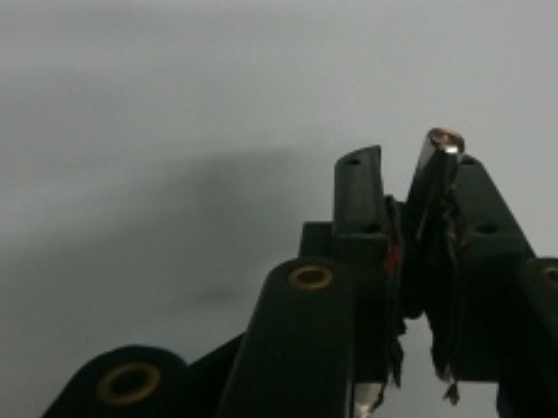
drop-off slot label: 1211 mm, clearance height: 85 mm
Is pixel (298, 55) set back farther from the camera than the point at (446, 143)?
Yes

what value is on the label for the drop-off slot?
the drop-off slot is labelled 1211 mm.

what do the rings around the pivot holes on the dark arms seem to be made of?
brass or a similar gold-coloured metal

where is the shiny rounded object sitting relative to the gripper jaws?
it's between the two jaws, up against the right one and sticking up at the top.

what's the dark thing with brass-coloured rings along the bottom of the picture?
it looks like the robot's gripper, with its linkage arms and two jaws.

